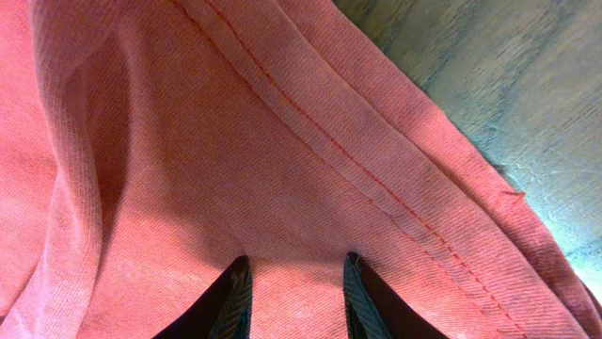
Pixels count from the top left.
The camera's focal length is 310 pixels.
Q1. 1.8 centimetres forward along the gripper axis — would that still leave it short of the red cloth @ (x=249, y=141)? Return a boolean.
A1. False

Q2. What direction, left or right, puts the gripper in line with the red cloth @ (x=249, y=141)?
A2. left

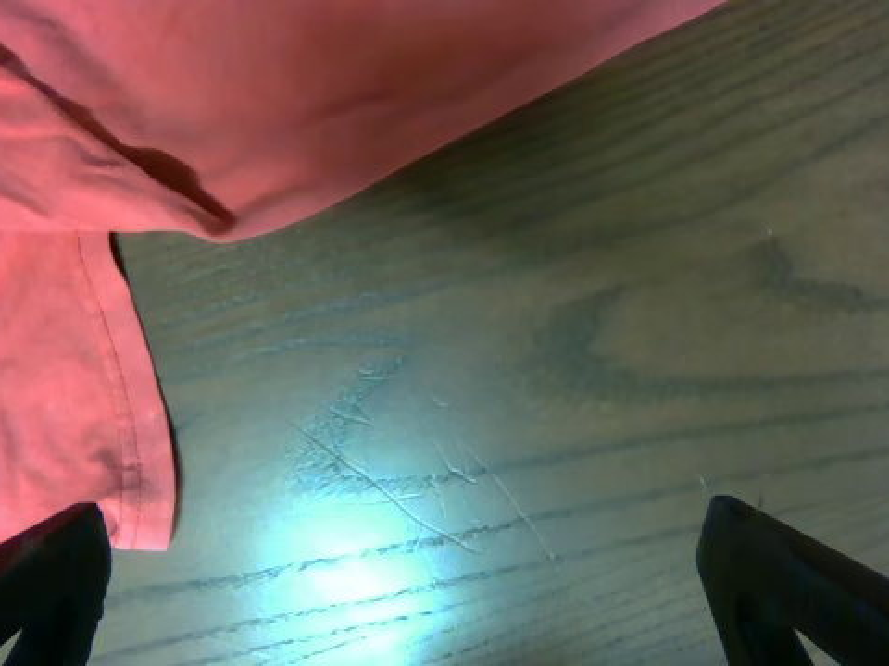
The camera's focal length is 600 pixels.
Q3. 8.6 centimetres forward along the gripper axis — would that still leave it short of the red cloth @ (x=36, y=123)? Return a boolean.
A3. True

Q4. What direction, left or right, puts the gripper in line with the red cloth @ (x=36, y=123)?
A4. left

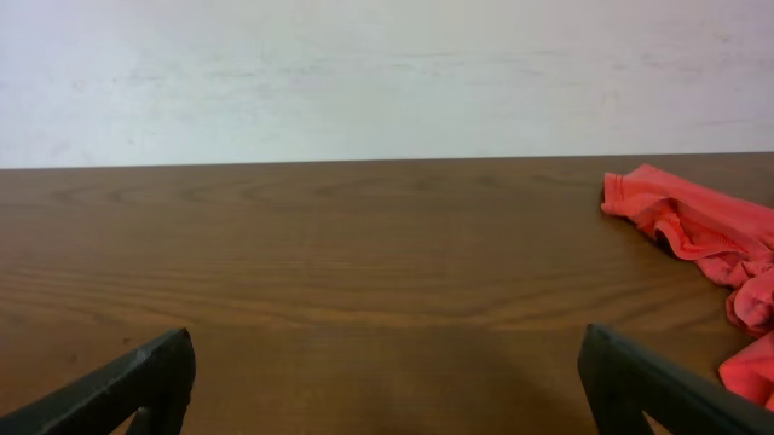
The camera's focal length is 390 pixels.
Q5. 40 centimetres forward along the gripper axis — would that still leave it short of the red cloth @ (x=716, y=227)? Return a boolean.
A5. False

Q6. What direction, left or right, puts the gripper in line with the red cloth @ (x=716, y=227)?
A6. right

